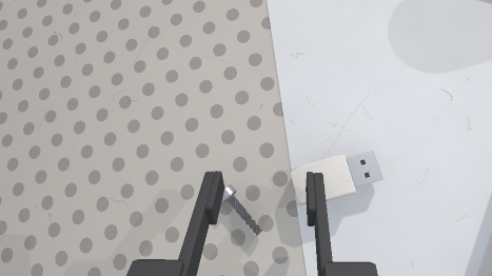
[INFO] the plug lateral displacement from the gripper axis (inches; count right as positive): 1.2
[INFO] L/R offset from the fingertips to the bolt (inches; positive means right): -0.5
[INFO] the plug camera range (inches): 4.6
